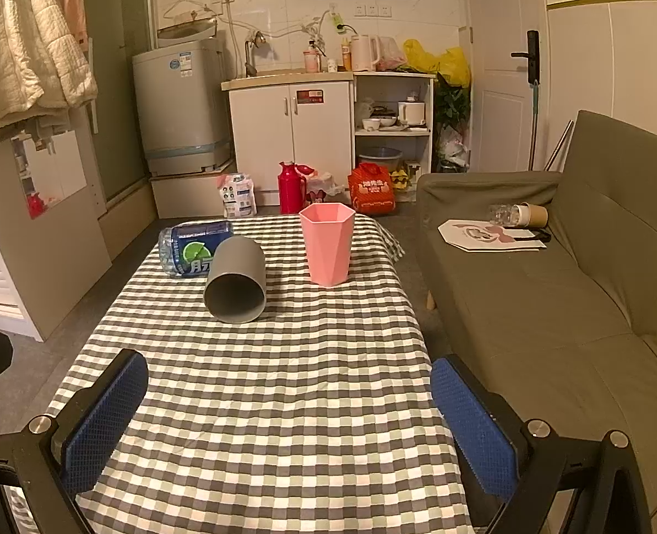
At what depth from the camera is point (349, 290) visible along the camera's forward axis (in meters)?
0.434

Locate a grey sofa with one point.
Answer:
[595, 271]

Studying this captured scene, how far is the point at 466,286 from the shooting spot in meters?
0.778

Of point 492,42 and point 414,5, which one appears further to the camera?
point 414,5

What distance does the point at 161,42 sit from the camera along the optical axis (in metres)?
1.742

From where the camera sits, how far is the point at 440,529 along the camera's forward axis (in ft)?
0.589

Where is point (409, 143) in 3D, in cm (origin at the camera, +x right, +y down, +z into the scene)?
(52.5, -76.9, 200.9)

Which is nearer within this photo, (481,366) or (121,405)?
(121,405)

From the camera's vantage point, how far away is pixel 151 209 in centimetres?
193.5

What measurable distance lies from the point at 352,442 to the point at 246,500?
3.87 inches

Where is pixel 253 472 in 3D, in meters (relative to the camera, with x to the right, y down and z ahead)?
(-0.055, 0.162, 0.227)

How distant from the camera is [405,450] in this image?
24.2 cm

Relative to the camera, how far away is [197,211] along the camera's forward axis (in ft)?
6.474

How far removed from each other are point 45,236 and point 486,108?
7.745ft

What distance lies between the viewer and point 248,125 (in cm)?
182.1

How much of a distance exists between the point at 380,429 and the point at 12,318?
1.501 m

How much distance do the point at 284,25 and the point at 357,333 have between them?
223.5 centimetres

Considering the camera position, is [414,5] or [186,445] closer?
[186,445]
